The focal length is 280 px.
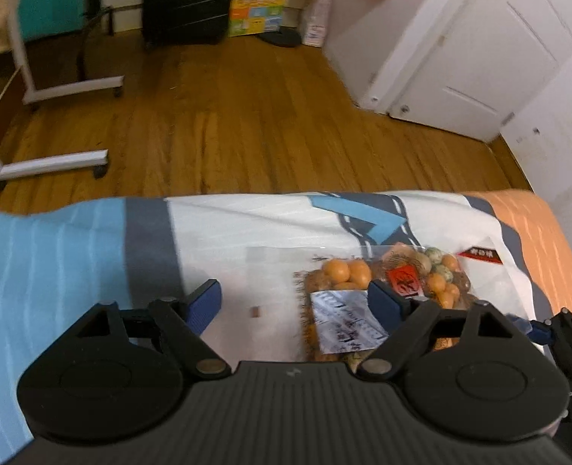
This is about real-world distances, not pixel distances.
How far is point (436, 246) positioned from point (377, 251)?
68 millimetres

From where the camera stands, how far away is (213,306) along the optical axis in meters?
0.125

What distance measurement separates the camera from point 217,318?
0.144 meters

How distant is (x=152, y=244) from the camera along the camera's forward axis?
15.2cm

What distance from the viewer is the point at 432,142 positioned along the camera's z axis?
109.4 centimetres

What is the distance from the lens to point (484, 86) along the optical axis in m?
0.903

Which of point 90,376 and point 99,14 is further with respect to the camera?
point 99,14

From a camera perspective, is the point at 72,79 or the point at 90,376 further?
the point at 72,79

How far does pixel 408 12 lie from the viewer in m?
0.654

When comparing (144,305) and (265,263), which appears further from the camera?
(265,263)

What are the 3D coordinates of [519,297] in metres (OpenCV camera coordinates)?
(0.231, 0.069, 0.203)

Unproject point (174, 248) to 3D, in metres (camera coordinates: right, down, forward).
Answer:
(-0.065, 0.009, 0.156)

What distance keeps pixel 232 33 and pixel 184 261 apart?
1.247m

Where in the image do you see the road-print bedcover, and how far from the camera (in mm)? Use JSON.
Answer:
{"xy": [251, 226], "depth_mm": 181}

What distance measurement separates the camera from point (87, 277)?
12.9 cm

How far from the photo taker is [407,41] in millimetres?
729

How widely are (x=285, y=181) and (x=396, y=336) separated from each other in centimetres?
70.6

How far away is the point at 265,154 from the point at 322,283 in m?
0.667
